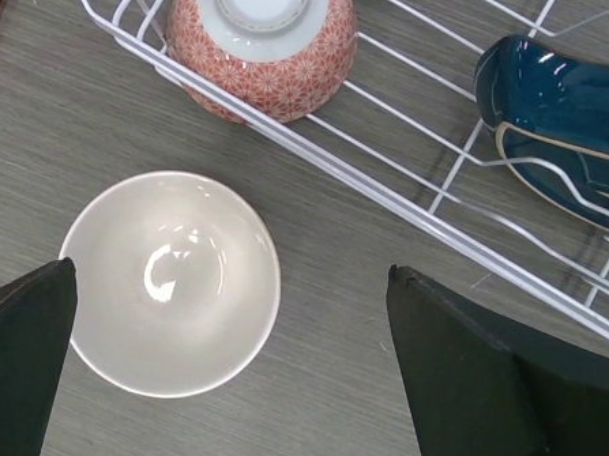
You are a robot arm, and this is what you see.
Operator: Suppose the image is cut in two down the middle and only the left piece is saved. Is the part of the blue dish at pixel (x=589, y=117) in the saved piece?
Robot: no
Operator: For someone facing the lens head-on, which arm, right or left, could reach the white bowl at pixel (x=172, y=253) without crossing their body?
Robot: right
